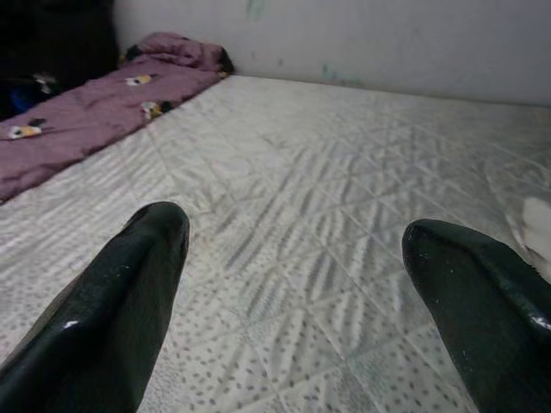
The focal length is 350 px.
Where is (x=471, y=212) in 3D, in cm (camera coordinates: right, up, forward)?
(40.7, -1.2, 72.6)

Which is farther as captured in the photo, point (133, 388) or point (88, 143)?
point (88, 143)

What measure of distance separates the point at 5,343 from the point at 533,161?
45.84 inches

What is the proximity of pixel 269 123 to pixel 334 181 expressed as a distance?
373mm

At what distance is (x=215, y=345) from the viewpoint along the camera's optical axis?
1.562 ft

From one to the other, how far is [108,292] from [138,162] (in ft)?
2.962

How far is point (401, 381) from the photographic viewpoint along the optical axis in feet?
1.434

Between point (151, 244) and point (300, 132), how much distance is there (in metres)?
0.991

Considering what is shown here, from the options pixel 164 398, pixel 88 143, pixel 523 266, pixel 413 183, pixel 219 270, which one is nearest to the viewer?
pixel 523 266

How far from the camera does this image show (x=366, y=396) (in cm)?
42.2

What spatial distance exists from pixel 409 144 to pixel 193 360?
796mm

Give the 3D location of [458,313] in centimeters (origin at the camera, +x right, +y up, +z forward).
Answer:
(3.9, -2.3, 7.5)

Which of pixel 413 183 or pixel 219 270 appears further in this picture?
pixel 413 183

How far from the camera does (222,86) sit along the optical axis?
54.21 inches

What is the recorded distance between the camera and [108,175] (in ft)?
2.754

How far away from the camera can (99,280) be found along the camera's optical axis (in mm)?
62

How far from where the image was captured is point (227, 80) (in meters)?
1.437

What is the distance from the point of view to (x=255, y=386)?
0.431m

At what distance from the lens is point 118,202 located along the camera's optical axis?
750mm

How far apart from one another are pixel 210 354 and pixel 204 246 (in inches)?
8.50

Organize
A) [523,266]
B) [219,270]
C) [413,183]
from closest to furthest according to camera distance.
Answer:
[523,266]
[219,270]
[413,183]

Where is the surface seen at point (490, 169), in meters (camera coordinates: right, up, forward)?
(0.534, 0.091, 0.866)

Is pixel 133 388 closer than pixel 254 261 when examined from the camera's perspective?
Yes
